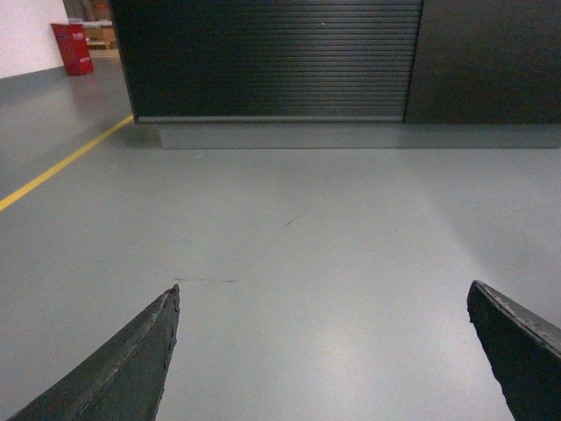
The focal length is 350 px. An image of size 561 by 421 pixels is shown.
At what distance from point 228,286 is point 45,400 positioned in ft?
2.907

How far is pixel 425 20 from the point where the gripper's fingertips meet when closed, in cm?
168.6

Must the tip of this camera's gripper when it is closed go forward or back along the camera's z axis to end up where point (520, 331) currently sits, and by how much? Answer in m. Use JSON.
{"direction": "back", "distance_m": 0.023}

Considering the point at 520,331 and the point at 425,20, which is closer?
the point at 520,331

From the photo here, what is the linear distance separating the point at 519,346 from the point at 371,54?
5.641ft

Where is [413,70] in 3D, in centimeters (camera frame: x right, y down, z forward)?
(54.7, -64.5, 154.2)

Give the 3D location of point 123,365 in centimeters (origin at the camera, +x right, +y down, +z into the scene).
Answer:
(-3.4, 3.0, 7.1)

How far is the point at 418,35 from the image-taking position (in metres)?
1.487

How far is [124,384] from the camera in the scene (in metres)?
0.072

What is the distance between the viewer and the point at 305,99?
66.35 inches

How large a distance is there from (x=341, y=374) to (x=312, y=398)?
0.259 feet

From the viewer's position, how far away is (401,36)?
4.979 feet

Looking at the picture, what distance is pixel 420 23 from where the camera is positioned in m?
1.486

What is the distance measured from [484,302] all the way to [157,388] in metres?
0.085

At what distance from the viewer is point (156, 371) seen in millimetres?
86

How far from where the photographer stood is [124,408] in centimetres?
7.3

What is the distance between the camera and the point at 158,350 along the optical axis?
3.34 inches

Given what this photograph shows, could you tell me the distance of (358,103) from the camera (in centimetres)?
168.2

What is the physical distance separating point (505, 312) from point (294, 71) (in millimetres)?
1699

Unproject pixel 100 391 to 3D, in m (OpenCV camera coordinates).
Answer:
(-0.035, 0.033, 0.065)
